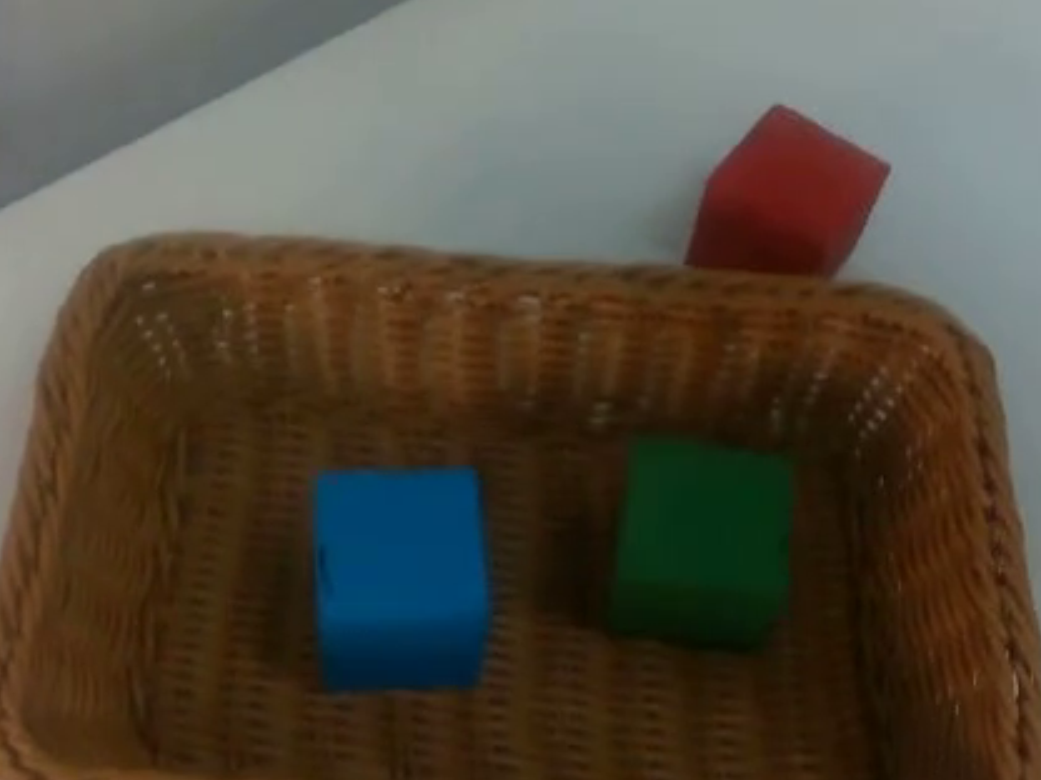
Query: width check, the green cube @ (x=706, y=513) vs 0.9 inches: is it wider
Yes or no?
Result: yes
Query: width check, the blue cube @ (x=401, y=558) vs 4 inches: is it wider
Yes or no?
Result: no
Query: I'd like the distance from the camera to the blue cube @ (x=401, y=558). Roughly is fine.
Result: 17 inches.
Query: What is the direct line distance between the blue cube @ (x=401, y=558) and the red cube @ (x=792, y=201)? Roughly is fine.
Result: About 8 inches apart.
